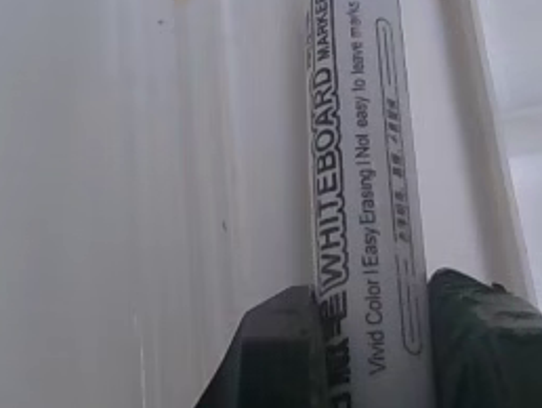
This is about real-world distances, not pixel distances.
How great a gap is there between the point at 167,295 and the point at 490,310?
2.73 inches

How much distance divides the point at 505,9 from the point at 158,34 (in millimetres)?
65

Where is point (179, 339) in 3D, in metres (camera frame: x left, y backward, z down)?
(0.015, -0.135, 0.022)

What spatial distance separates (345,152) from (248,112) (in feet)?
0.165

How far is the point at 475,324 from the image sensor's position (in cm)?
7.8

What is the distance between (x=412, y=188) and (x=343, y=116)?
0.013 meters

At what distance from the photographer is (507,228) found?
0.136 m

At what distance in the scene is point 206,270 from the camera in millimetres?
141

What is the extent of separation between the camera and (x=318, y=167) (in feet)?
0.358

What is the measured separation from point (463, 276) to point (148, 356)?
60mm

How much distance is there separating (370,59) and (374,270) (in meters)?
0.032

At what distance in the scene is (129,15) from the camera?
0.501ft

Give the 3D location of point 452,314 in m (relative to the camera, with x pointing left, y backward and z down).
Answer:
(-0.019, -0.085, 0.011)

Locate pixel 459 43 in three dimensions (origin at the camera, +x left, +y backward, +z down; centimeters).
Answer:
(-3.4, -15.1, -2.9)

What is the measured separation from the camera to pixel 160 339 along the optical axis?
13.5cm

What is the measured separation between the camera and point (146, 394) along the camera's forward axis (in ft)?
0.433

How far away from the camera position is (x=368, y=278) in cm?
9.5

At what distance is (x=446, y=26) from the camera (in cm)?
15.3
